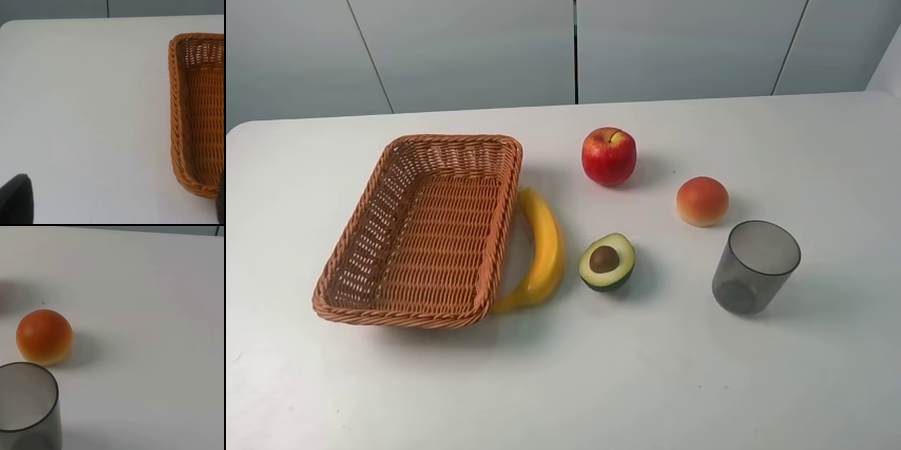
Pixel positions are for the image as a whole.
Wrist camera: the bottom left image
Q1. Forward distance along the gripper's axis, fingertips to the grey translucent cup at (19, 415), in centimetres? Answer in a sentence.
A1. Ignoring sideways offset, the grey translucent cup at (19, 415) is ahead of the fingertips along the gripper's axis by 24.2 cm.

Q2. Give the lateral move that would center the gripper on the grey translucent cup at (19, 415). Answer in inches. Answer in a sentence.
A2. The lateral move that lines the hand up with the grey translucent cup at (19, 415) is 2.9 in to the left.

